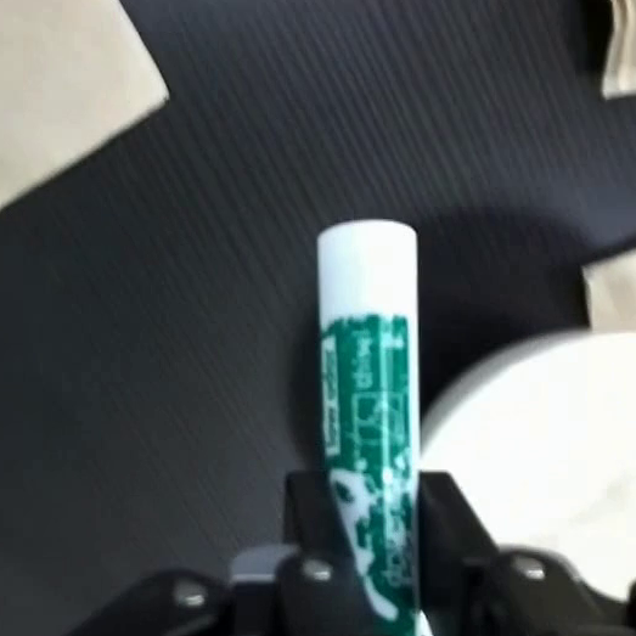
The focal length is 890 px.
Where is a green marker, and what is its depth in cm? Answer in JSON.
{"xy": [369, 249], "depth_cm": 16.1}
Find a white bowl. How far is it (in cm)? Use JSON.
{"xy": [612, 440], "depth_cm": 32.8}
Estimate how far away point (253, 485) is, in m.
0.34
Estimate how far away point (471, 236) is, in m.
0.31
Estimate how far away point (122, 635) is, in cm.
11.0
